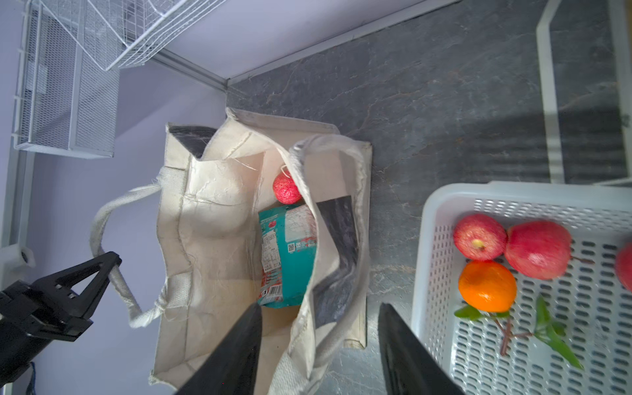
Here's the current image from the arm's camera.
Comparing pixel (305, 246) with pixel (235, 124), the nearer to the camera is pixel (235, 124).
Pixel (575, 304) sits 261 millimeters from the camera.
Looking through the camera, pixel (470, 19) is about 341 millimeters away.
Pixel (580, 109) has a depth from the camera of 271 millimeters.
